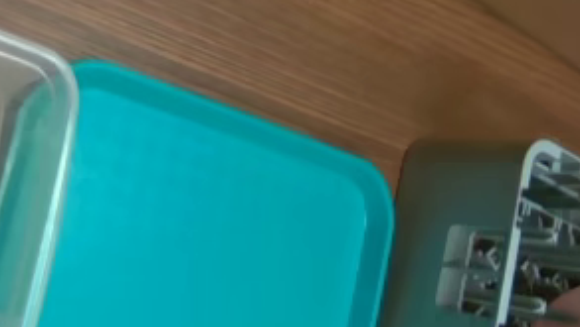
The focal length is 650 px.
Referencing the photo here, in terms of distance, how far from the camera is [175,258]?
41.7 cm

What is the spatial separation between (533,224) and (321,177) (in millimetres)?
235

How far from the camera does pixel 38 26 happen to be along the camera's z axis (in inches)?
14.28

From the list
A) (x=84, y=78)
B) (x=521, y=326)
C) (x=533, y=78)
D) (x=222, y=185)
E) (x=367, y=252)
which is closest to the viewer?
(x=84, y=78)

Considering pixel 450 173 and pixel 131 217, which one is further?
pixel 450 173

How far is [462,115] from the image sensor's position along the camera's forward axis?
2.031 ft

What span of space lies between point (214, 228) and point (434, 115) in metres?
0.251

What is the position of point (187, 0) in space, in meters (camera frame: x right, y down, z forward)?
(-0.070, -0.110, 0.431)

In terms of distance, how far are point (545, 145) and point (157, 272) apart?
0.983 ft

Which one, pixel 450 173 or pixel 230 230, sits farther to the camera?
pixel 450 173

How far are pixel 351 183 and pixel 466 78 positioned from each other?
180 millimetres

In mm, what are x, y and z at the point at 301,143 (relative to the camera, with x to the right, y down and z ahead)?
(7, -14, 475)

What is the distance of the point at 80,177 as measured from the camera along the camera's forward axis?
0.373m

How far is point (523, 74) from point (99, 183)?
0.467 m

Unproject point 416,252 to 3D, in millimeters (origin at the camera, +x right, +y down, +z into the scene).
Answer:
(96, 70, 525)

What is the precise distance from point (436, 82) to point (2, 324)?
17.45 inches

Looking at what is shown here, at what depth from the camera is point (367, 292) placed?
0.516 meters

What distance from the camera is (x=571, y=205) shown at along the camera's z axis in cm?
61.1

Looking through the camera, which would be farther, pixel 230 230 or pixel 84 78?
pixel 230 230

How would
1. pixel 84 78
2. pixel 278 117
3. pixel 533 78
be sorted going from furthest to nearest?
pixel 533 78 → pixel 278 117 → pixel 84 78

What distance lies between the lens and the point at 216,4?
1.466ft

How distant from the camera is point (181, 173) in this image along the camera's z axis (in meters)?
0.421

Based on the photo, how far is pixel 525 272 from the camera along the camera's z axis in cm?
61.7
